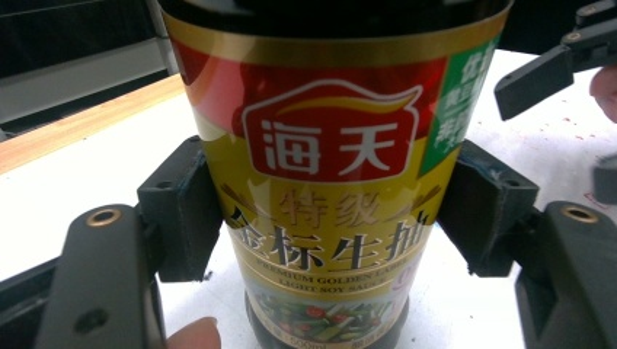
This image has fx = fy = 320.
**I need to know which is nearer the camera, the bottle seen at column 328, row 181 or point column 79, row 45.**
bottle seen at column 328, row 181

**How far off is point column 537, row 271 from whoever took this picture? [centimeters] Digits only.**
6.7

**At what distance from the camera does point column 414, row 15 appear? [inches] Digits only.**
1.5

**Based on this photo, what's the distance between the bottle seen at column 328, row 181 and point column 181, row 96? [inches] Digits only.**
12.3

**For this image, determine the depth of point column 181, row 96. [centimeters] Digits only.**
32.3

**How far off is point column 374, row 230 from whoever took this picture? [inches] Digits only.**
2.4

